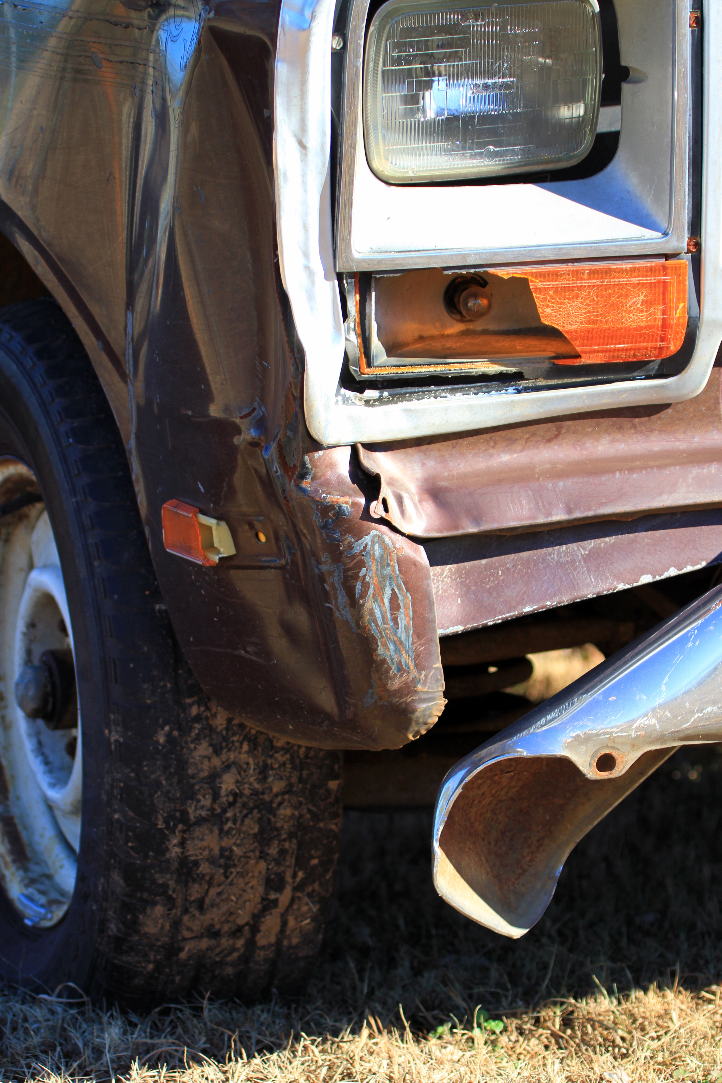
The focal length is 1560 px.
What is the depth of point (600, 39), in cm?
122.3
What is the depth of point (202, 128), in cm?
121.8
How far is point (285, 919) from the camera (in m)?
1.614
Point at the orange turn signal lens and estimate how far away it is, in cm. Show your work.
Location: (613, 308)
Opposite edges: (498, 273), (686, 316)
Span in pixels = sqrt((686 - 498)^2 + (316 - 273)^2) = 193 px
Actual span: about 15.3 cm
Distance from the camera = focal length * actual span / span in pixels = 1560 * 15.3 / 193 = 123.7 cm
